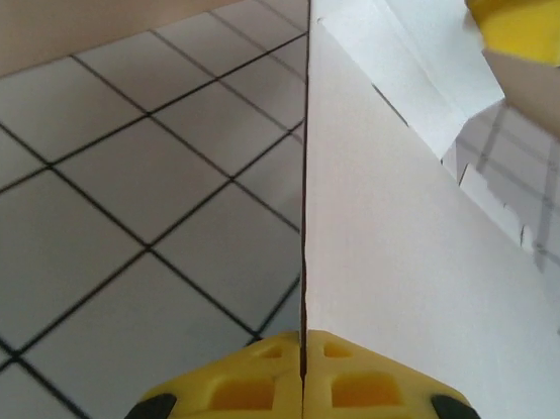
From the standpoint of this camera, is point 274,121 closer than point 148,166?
No

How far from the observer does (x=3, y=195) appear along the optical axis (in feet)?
0.918

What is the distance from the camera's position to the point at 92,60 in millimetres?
388

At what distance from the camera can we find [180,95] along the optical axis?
1.311ft

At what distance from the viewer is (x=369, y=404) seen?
0.072m

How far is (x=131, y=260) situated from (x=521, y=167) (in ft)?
1.705

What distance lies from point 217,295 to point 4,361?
127 mm

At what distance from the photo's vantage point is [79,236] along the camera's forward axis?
11.01 inches

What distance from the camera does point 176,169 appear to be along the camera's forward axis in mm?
343

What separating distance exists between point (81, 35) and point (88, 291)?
10.01 inches

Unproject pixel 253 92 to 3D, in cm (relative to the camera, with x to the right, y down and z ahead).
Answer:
(-2.9, -12.9, 44.1)

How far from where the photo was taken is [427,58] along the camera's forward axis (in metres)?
0.212

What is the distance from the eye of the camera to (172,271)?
0.942 feet

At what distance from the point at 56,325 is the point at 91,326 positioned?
0.019 meters

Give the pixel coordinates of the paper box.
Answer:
(405, 256)

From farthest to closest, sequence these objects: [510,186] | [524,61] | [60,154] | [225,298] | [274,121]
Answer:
[524,61] → [510,186] → [274,121] → [60,154] → [225,298]

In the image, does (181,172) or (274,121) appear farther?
(274,121)

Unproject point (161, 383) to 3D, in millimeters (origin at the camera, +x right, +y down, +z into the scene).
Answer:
(-71, 105, 242)
